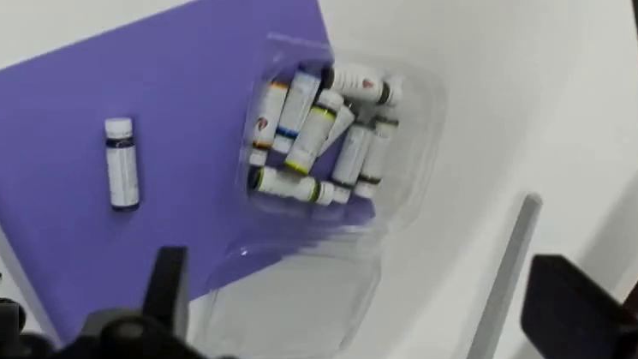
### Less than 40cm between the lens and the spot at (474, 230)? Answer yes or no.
no

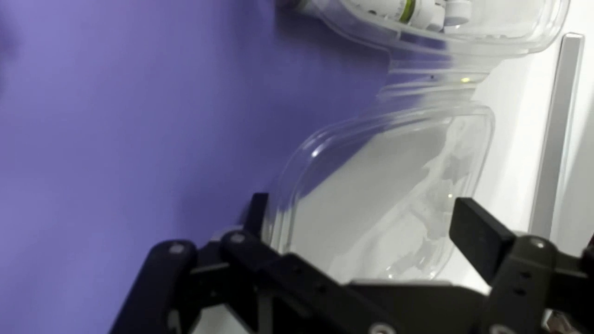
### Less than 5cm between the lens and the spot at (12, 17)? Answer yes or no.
no

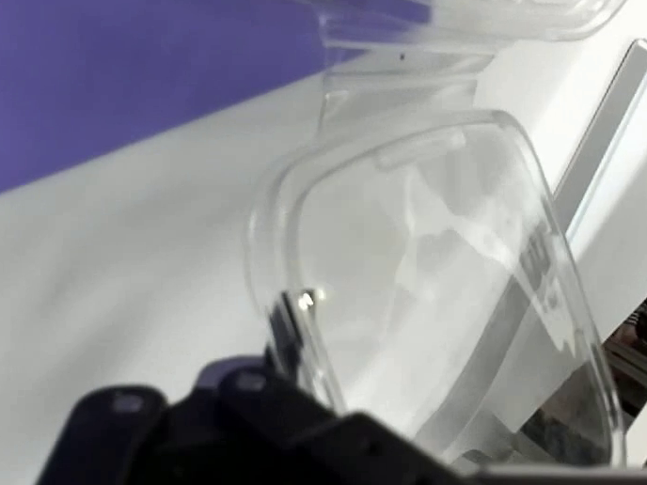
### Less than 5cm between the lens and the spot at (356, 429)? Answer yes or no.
no

